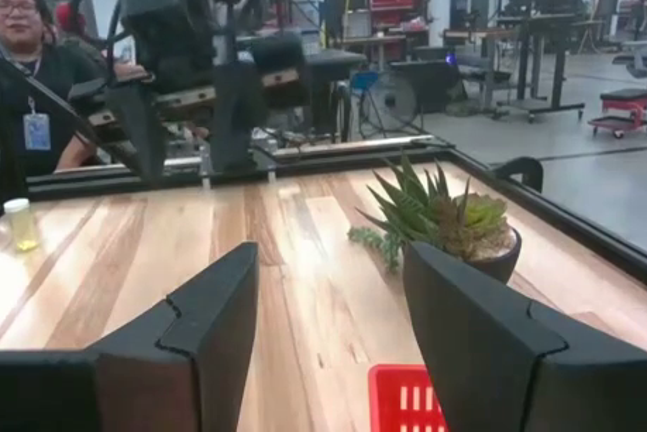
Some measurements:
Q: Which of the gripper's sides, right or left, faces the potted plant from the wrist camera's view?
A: Right.
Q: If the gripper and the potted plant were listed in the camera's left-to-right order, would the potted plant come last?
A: Yes.
